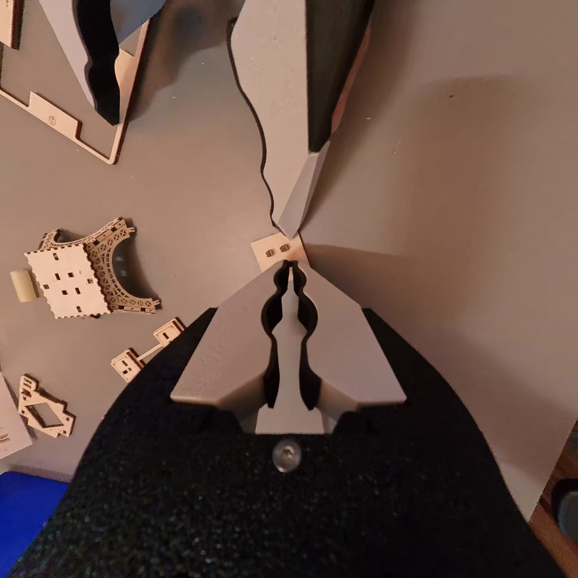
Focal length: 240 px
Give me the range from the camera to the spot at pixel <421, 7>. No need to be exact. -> Seen from the camera, the spot at pixel <421, 7> lies at a depth of 0.11m.
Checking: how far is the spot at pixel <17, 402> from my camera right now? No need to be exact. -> The spot at pixel <17, 402> has a depth from the camera of 0.26m.
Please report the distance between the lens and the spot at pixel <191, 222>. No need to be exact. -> The spot at pixel <191, 222> sits 0.16m from the camera.
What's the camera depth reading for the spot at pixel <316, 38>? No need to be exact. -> In camera coordinates, the spot at pixel <316, 38> has a depth of 0.06m.
